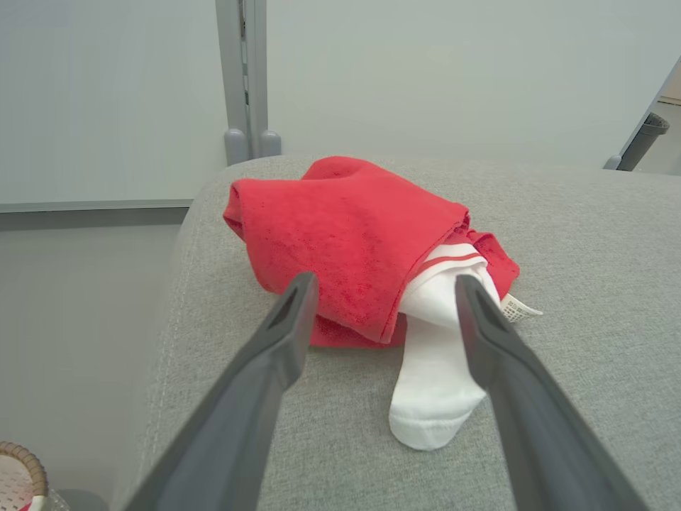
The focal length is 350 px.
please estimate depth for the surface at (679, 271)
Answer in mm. Approximately 303 mm.
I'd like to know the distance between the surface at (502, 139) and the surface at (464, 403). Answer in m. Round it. Approximately 0.82 m.
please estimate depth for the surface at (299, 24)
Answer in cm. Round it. Approximately 60 cm.
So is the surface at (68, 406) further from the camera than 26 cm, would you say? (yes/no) Yes.
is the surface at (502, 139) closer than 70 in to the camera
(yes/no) Yes.
